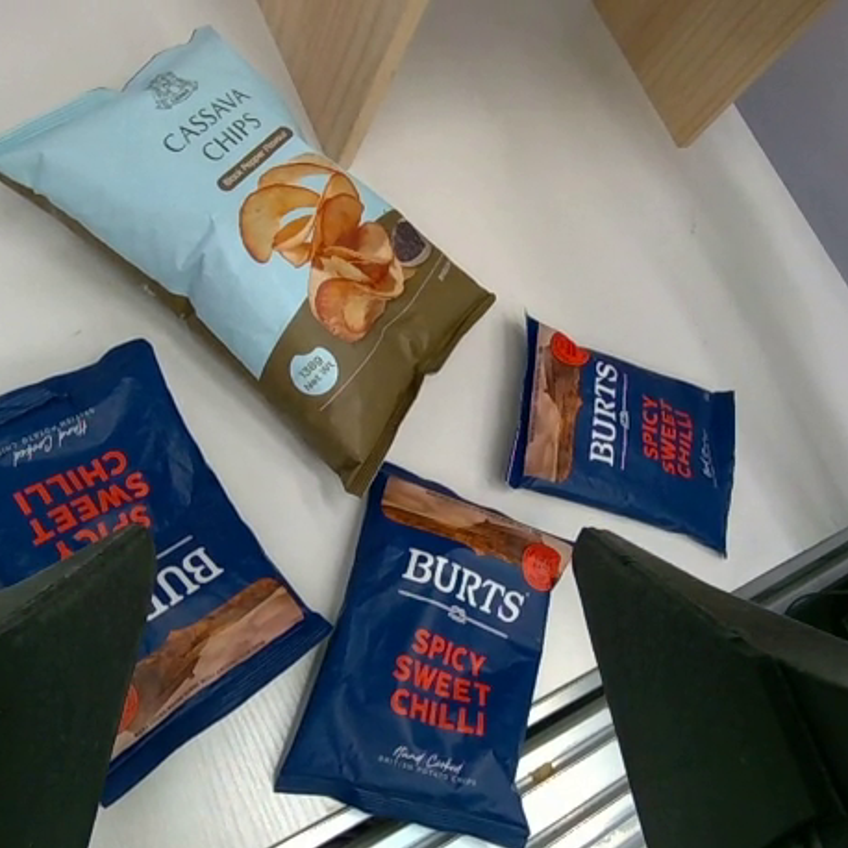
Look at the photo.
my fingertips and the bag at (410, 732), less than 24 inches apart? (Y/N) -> Y
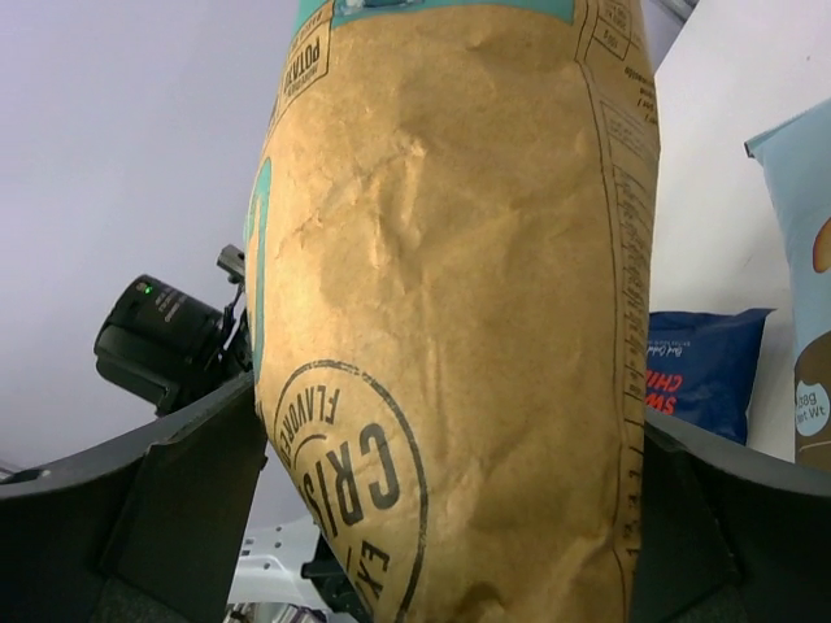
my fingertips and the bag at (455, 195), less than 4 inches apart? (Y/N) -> Y
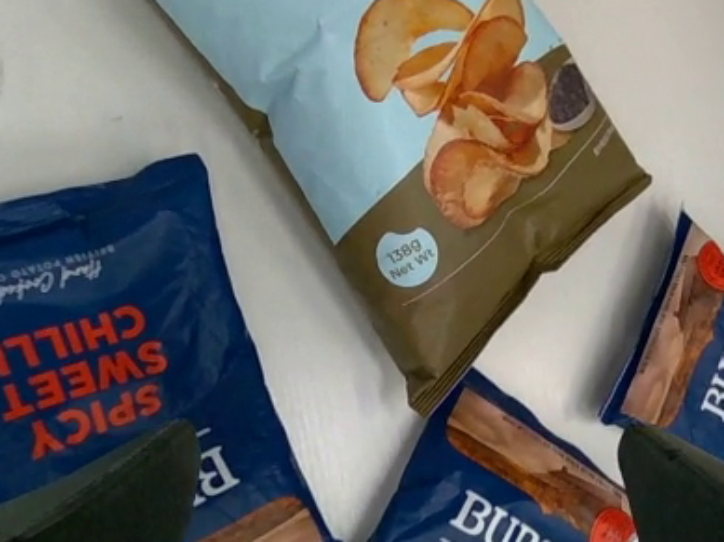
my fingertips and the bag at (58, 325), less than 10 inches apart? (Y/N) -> Y
